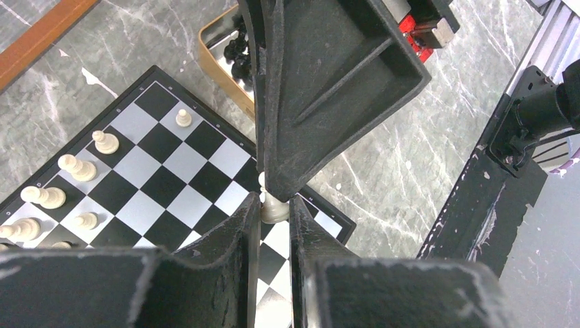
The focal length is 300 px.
Query: Please report the distance between the lens and the spot at <529, 53>.
Result: 500 millimeters
Query: Find the depth of the spot at <382, 252>.
Result: 356 millimeters
Query: Please determine whether the spot at <198, 275> is closer to the camera than the spot at <355, 163>. Return a boolean.
Result: true
Query: Distance, the spot at <382, 252> to the spot at <518, 127>?
Result: 299 millimeters
Query: For the spot at <249, 217> and the spot at <475, 74>, which is farther from the camera?
Result: the spot at <475, 74>
Query: is the spot at <518, 127> further away than 200 millimeters from cam
Return a boolean.
Result: true
Query: How far is the spot at <249, 217> located from the spot at <529, 53>?
Result: 615 millimeters
